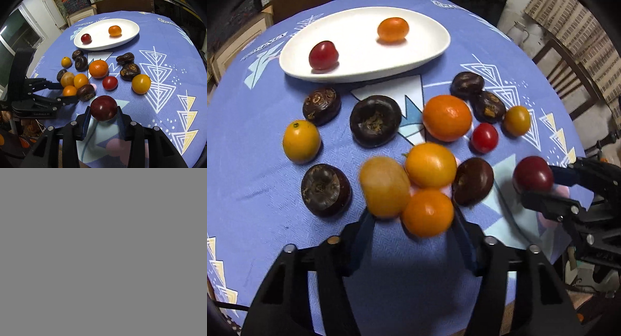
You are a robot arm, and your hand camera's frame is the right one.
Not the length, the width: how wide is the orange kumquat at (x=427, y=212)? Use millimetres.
32 mm
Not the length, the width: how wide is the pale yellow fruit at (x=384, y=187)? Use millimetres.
31 mm
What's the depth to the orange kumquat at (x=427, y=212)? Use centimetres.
10 cm
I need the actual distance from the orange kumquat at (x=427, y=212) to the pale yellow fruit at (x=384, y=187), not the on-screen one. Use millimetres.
31 mm
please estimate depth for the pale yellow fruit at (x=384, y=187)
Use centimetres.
9 cm
